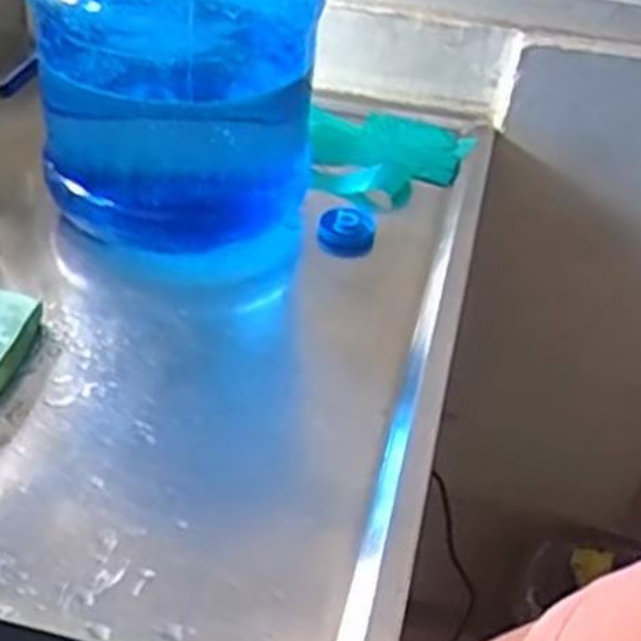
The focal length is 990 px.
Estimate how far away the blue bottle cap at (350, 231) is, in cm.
98.2
